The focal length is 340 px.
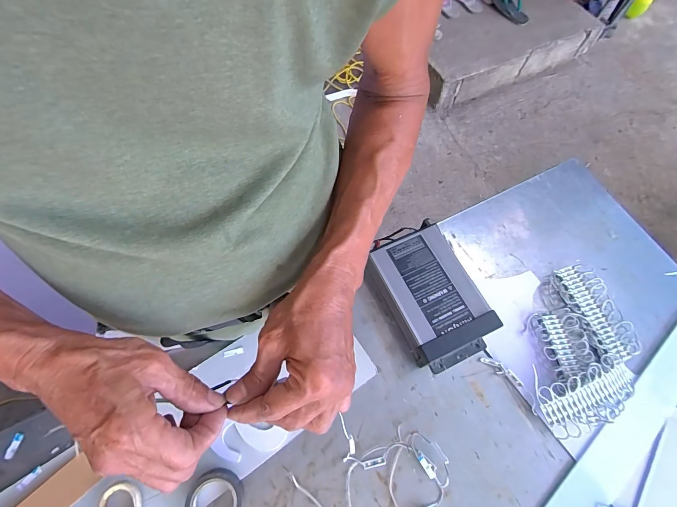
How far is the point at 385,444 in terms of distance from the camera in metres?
0.414

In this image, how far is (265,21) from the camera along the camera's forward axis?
0.168m

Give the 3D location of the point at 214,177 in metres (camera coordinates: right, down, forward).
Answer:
(-0.086, -0.053, 0.239)

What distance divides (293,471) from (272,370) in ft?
0.677

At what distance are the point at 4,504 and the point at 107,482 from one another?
104 millimetres

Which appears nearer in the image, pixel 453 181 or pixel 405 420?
pixel 405 420

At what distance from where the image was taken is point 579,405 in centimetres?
42.7

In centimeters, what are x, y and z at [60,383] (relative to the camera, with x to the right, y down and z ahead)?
(-17.9, 8.4, 22.1)

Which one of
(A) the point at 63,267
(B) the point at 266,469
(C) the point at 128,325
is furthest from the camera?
(B) the point at 266,469

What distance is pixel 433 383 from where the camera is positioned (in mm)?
447

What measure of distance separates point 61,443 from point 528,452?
1.817 feet

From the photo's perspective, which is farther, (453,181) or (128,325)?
(453,181)

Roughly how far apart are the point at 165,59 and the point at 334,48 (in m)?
0.106

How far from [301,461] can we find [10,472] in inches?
12.62

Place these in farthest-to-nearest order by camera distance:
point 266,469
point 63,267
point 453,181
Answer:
point 453,181 > point 266,469 > point 63,267

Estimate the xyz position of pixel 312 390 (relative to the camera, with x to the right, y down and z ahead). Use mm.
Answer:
(-18, 94, 234)

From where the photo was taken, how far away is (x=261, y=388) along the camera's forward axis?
268mm

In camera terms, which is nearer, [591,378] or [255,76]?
[255,76]

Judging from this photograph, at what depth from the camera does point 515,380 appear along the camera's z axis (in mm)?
448

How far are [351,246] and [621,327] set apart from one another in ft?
1.441

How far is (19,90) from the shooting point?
0.150 m

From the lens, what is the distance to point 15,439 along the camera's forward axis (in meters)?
0.391

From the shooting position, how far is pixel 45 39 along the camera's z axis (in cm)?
13.8
